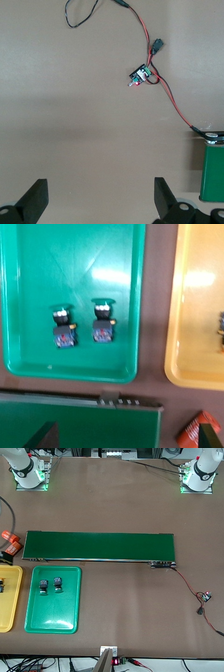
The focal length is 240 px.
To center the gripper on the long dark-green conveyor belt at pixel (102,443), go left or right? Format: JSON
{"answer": "left"}

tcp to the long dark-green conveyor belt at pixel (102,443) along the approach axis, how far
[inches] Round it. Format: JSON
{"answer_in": 10}

